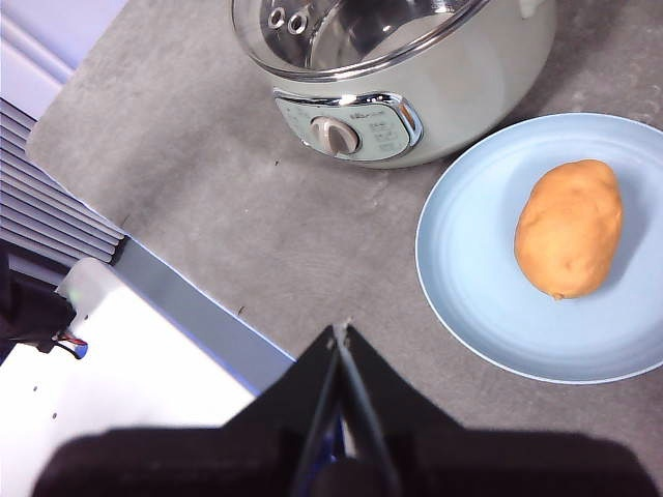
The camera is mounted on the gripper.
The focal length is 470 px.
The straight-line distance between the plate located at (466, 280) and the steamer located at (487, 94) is 139 millimetres.
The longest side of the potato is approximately 93 millimetres.
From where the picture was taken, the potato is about 289 millimetres away.
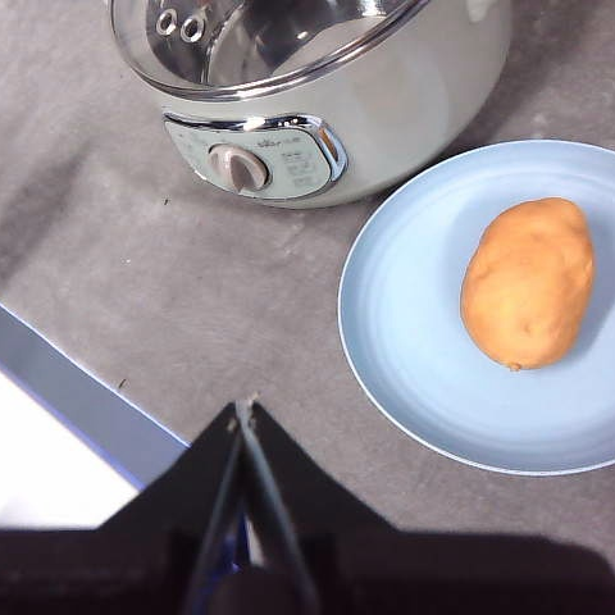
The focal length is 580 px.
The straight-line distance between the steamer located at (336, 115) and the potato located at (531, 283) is 136 millimetres.
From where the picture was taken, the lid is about 476 millimetres away.
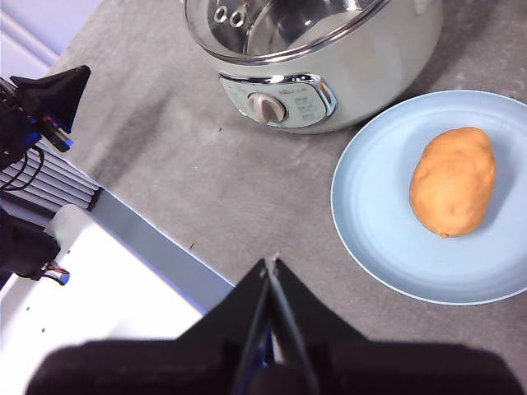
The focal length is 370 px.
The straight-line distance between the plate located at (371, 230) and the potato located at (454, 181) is 93 millimetres.
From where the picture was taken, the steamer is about 334 millimetres away.
